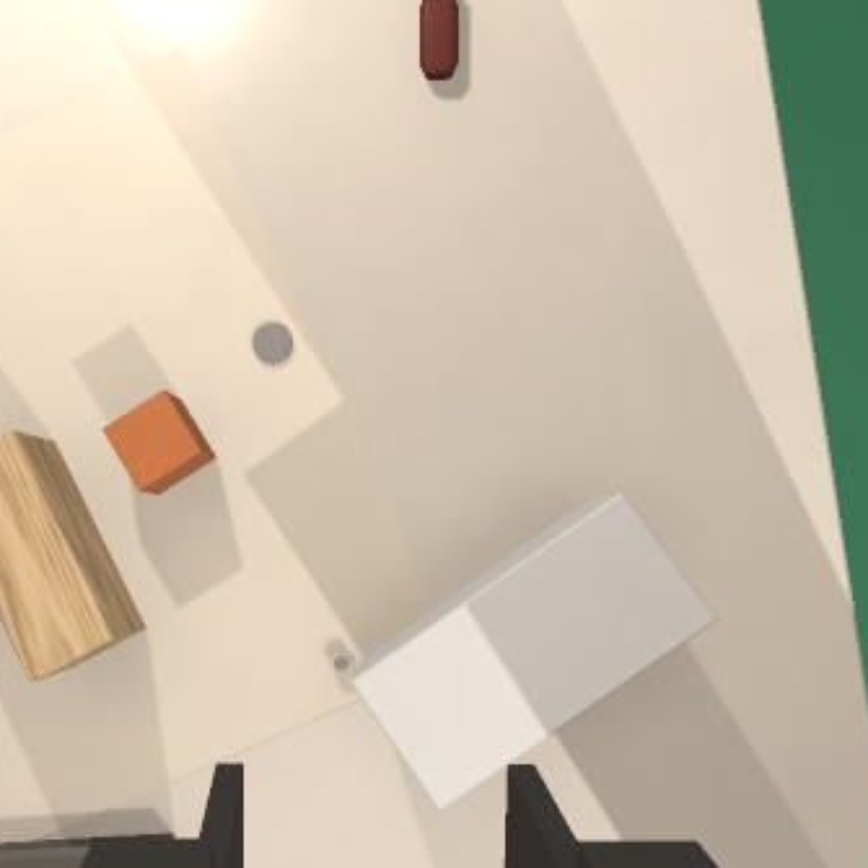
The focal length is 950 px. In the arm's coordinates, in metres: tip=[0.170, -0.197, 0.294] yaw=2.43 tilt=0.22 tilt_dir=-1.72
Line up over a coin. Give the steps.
Coin: at (273, 343)
Spot straight below the gripper: (401, 664)
Error right in the picture ≈ -0.060 m
Error up in the picture ≈ 0.133 m
Picture right, in the arm's axes = (cos(yaw), sin(yaw)) = (cos(2.43), sin(2.43)) = (-0.757, 0.653)
Picture up, in the arm's axes = (-sin(yaw), cos(yaw)) = (-0.653, -0.757)
Move = error right × picture right + error up × picture up = -0.060 × (-0.757, 0.653) + 0.133 × (-0.653, -0.757) = (-0.041, -0.140) m
Target = tip + move = (0.170, -0.197) + (-0.041, -0.140) = (0.129, -0.337) m
Length of the move = √((-0.041)² + (-0.140)²) = 0.146 m
Lined up already (within 0.02 m)? 0.146 ≥ 0.02, so no
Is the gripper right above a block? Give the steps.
Block: at (159, 444)
Spot straight below the gripper: (401, 664)
Error right in the picture ≈ -0.103 m
Error up in the picture ≈ 0.084 m
Picture right, in the arm's axes = (cos(yaw), sin(yaw)) = (cos(2.43), sin(2.43)) = (-0.757, 0.653)
Picture up, in the arm's axes = (-sin(yaw), cos(yaw)) = (-0.653, -0.757)
Move = error right × picture right + error up × picture up = -0.103 × (-0.757, 0.653) + 0.084 × (-0.653, -0.757) = (0.023, -0.131) m
Target = tip + move = (0.170, -0.197) + (0.023, -0.131) = (0.193, -0.328) m
Length of the move = √(0.023² + (-0.131)²) = 0.133 m
Lined up (within 0.02 m)? 0.133 ≥ 0.02, so no
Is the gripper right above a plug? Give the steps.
Plug: at (439, 40)
Spot straight below the gripper: (401, 664)
Error right in the picture ≈ 0.016 m
Error up in the picture ≈ 0.269 m
Picture right, in the arm's axes = (cos(yaw), sin(yaw)) = (cos(2.43), sin(2.43)) = (-0.757, 0.653)
Picture up, in the arm's axes = (-sin(yaw), cos(yaw)) = (-0.653, -0.757)
Move = error right × picture right + error up × picture up = 0.016 × (-0.757, 0.653) + 0.269 × (-0.653, -0.757) = (-0.188, -0.193) m
Target = tip + move = (0.170, -0.197) + (-0.188, -0.193) = (-0.018, -0.390) m
Length of the move = √((-0.188)² + (-0.193)²) = 0.269 m
Lined up (within 0.02 m)? 0.269 ≥ 0.02, so no
